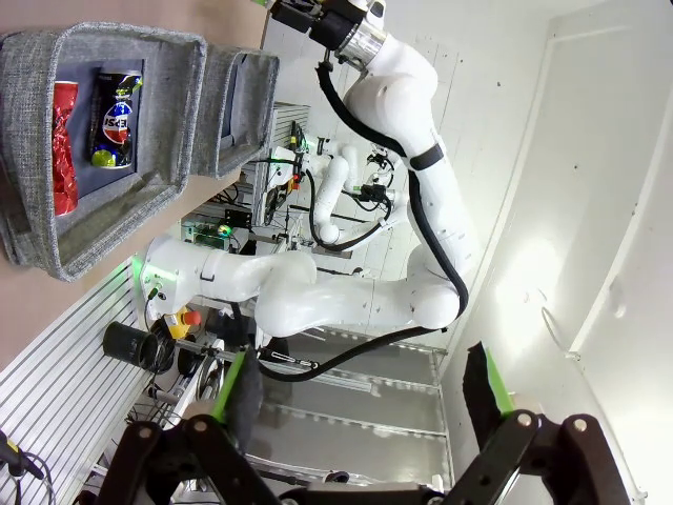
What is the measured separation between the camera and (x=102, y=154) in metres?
0.347

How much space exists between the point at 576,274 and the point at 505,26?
7.447 feet

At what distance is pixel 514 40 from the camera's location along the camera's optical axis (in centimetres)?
281.5

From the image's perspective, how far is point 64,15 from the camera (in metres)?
0.241

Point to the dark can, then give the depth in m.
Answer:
[114,118], 0.336 m

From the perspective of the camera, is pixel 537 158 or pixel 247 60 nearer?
pixel 247 60

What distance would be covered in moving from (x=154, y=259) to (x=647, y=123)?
238.7 cm

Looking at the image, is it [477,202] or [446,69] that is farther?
[477,202]

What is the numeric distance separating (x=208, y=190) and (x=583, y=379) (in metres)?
2.223

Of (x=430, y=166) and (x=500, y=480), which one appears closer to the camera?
(x=500, y=480)

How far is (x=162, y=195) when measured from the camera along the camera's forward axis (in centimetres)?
46.0

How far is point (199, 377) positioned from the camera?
105.4 centimetres

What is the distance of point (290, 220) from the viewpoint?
260.2 cm

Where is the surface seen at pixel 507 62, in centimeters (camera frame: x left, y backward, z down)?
(-150.7, -292.3, -177.5)

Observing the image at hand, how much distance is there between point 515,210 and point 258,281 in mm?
3120

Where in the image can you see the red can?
[66,147]

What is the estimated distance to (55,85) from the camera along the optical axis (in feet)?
0.753

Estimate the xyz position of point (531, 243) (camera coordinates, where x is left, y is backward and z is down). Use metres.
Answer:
(-1.581, -2.908, -0.121)

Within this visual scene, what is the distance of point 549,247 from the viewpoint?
2.592m
